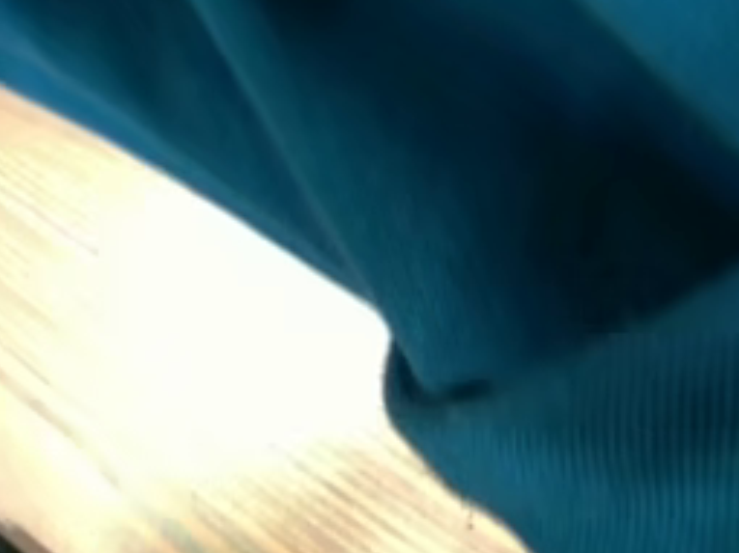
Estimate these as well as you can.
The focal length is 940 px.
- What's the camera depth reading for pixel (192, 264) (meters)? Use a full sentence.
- In camera coordinates, pixel (192, 264) has a depth of 0.307m.
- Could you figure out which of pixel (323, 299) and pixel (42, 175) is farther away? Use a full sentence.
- Of pixel (323, 299) and pixel (42, 175), the one with the larger depth is pixel (42, 175).
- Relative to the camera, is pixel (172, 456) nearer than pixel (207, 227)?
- No.
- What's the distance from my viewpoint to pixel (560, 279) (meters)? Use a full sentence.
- Pixel (560, 279) lies at roughly 0.113m from the camera.
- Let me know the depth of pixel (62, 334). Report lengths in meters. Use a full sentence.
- The depth of pixel (62, 334) is 0.374m.
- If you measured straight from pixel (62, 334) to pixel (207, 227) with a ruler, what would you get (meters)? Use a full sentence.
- Pixel (207, 227) lies at a distance from pixel (62, 334) of about 0.113m.
